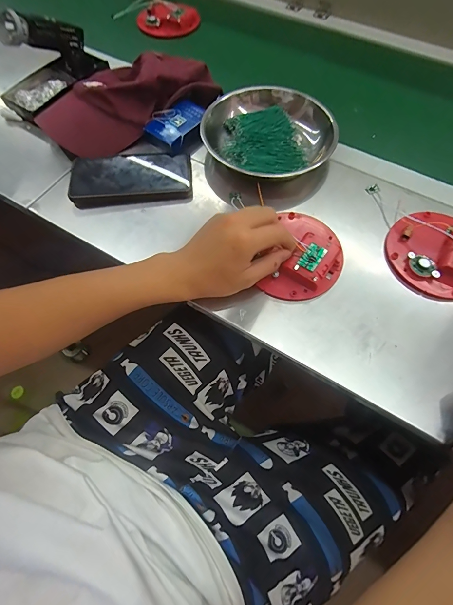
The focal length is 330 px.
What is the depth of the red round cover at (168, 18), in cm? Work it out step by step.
Opposite edges: (136, 18), (200, 22)
Actual size across the view ≈ 12.9 cm
Size in the image = √((200 − 136)² + (22 − 18)²) = 64 px
Depth = focal length × actual size ÷ size in the image = 330 × 12.9 ÷ 64 = 66.5 cm
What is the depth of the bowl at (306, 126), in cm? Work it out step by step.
Opposite edges: (199, 132), (338, 132)
Actual size across the view ≈ 20.0 cm
Size in the image = 338 − 199 = 139 px
Depth = focal length × actual size ÷ size in the image = 330 × 20.0 ÷ 139 = 47.5 cm
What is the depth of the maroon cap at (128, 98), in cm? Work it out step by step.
Opposite edges: (54, 141), (203, 62)
Actual size across the view ≈ 26.2 cm
Size in the image = √((203 − 54)² + (141 − 62)²) = 169 px
Depth = focal length × actual size ÷ size in the image = 330 × 26.2 ÷ 169 = 51.2 cm
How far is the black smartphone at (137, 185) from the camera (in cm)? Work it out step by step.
Opposite edges: (69, 184), (192, 175)
Actual size across the view ≈ 17.1 cm
Size in the image = √((192 − 69)² + (184 − 175)²) = 123 px
Depth = focal length × actual size ÷ size in the image = 330 × 17.1 ÷ 123 = 45.9 cm
